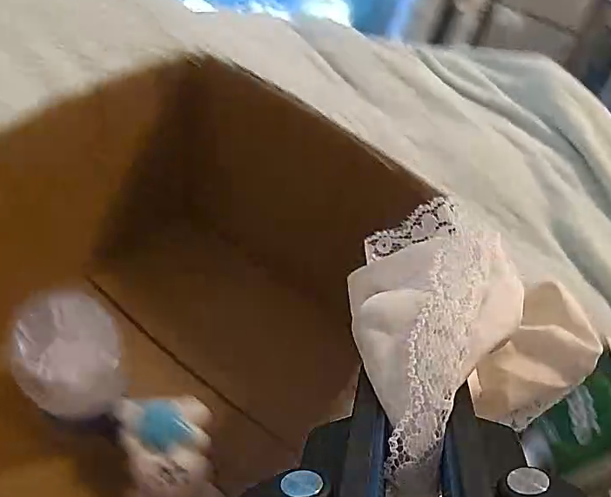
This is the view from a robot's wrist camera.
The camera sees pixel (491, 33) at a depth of 187.6 cm.
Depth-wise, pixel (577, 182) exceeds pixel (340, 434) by 50.4 cm.
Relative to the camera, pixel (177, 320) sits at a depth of 36.2 cm.
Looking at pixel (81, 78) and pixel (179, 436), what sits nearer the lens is pixel (179, 436).
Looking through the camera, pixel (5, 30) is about 55.0 cm away.
